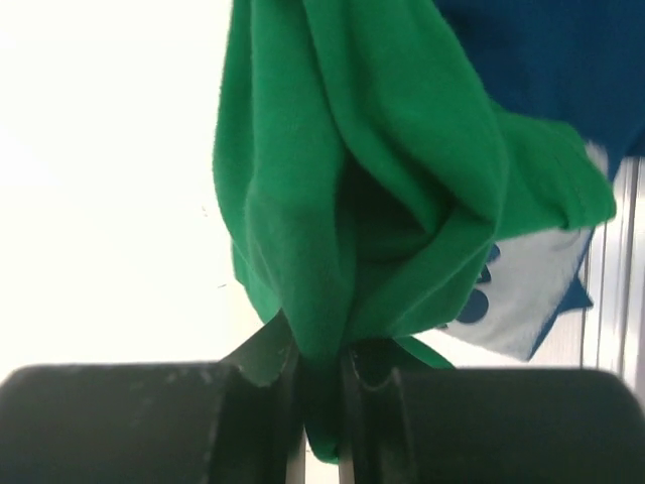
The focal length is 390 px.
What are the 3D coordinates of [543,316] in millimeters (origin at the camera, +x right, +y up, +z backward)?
(178, -55, -310)

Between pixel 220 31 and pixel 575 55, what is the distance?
0.283 meters

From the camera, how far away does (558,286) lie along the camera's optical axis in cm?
30.1

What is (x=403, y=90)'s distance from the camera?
9.9 cm

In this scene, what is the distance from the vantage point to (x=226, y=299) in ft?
1.276

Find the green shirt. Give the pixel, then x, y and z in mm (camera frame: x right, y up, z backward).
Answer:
[353, 182], at (9, 19, -110)

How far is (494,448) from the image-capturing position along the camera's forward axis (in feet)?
0.093

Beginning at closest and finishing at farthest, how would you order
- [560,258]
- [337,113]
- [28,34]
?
[337,113], [560,258], [28,34]

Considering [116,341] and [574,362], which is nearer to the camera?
[574,362]

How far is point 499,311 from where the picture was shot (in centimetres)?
31.1

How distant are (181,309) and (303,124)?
1.144ft

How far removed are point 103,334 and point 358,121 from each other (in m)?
0.435

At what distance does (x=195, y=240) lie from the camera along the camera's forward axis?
386 mm

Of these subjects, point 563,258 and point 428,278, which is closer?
point 428,278

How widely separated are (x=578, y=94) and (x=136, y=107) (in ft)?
1.220

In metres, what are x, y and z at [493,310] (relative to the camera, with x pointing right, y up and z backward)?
(0.137, -0.050, -0.311)

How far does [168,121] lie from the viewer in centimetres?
37.2

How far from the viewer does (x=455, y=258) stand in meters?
0.104

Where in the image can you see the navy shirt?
[535,71]
